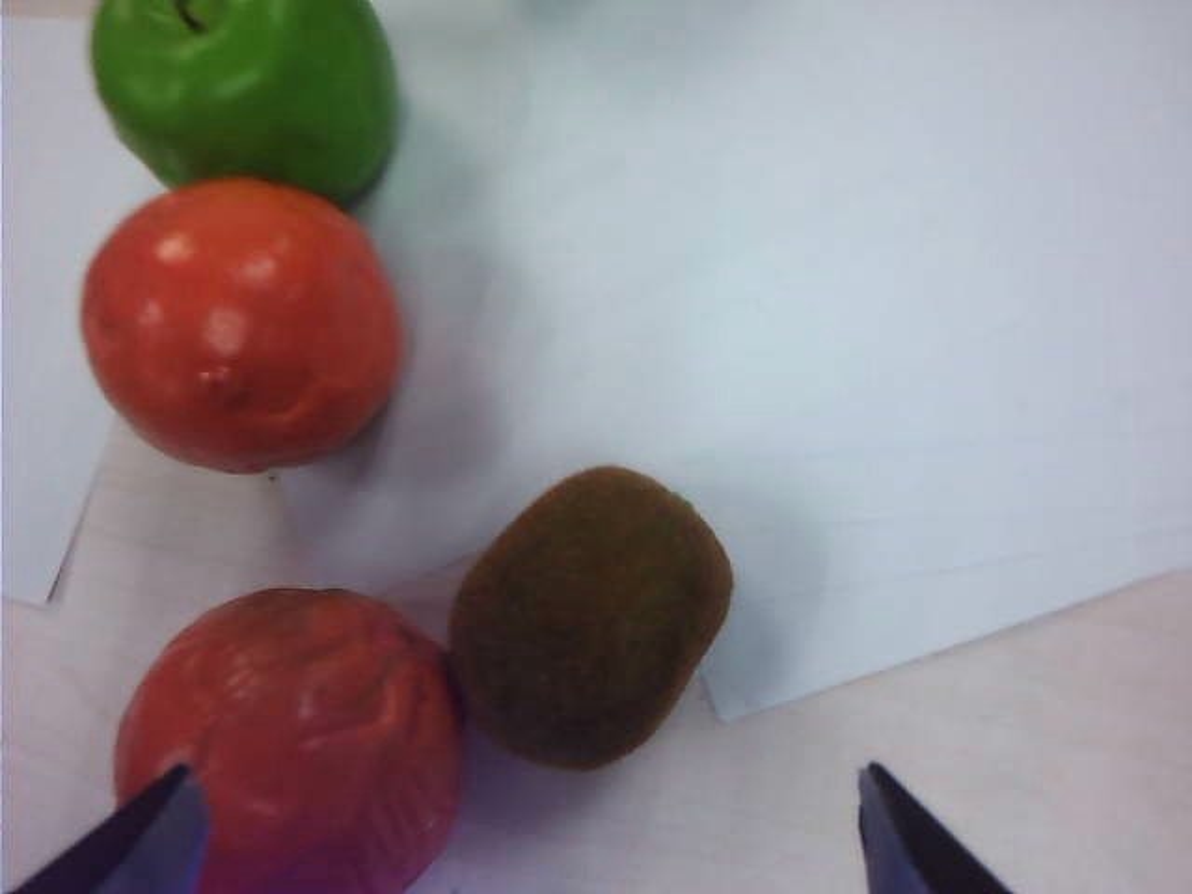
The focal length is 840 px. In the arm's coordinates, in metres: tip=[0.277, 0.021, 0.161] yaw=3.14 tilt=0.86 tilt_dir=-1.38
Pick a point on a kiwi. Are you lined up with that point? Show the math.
Kiwi: pixel (591, 615)
Where the gripper would land, going straight down: (685, 730)
Gap right in the picture ≈ -0.013 m
Gap up in the picture ≈ 0.024 m
Picture right, in the arm's axes = (cos(yaw), sin(yaw)) = (cos(3.14), sin(3.14)) = (-1.000, 0.002)
Picture up, in the arm's axes = (-sin(yaw), cos(yaw)) = (-0.002, -1.000)
Move = gap right × picture right + gap up × picture up = -0.013 × (-1.000, 0.002) + 0.024 × (-0.002, -1.000) = (0.013, -0.024) m
Goal = tip + move = (0.277, 0.021) + (0.013, -0.024) = (0.290, -0.003) m
Distance to move = √(0.013² + (-0.024)²) = 0.027 m
Lined up (within 0.02 m)? 0.027 ≥ 0.02, so no
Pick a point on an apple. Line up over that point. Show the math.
Apple: pixel (252, 84)
Where the gripper would land, going straight down: (685, 730)
Gap right in the picture ≈ -0.100 m
Gap up in the picture ≈ 0.155 m
Picture right, in the arm's axes = (cos(yaw), sin(yaw)) = (cos(3.14), sin(3.14)) = (-1.000, 0.002)
Picture up, in the arm's axes = (-sin(yaw), cos(yaw)) = (-0.002, -1.000)
Move = gap right × picture right + gap up × picture up = -0.100 × (-1.000, 0.002) + 0.155 × (-0.002, -1.000) = (0.100, -0.155) m
Goal = tip + move = (0.277, 0.021) + (0.100, -0.155) = (0.377, -0.134) m
Distance to move = √(0.100² + (-0.155)²) = 0.184 m
Lined up already (within 0.02 m)? 0.184 ≥ 0.02, so no
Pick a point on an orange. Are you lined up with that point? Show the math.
Orange: pixel (289, 734)
Where the gripper would land, going straight down: (685, 730)
Gap right in the picture ≈ -0.070 m
Gap up in the picture ≈ -0.001 m
Picture right, in the arm's axes = (cos(yaw), sin(yaw)) = (cos(3.14), sin(3.14)) = (-1.000, 0.002)
Picture up, in the arm's axes = (-sin(yaw), cos(yaw)) = (-0.002, -1.000)
Move = gap right × picture right + gap up × picture up = -0.070 × (-1.000, 0.002) + (-0.001) × (-0.002, -1.000) = (0.070, 0.001) m
Goal = tip + move = (0.277, 0.021) + (0.070, 0.001) = (0.347, 0.022) m
Distance to move = √(0.070² + 0.001²) = 0.070 m
Lined up (within 0.02 m)? 0.070 ≥ 0.02, so no
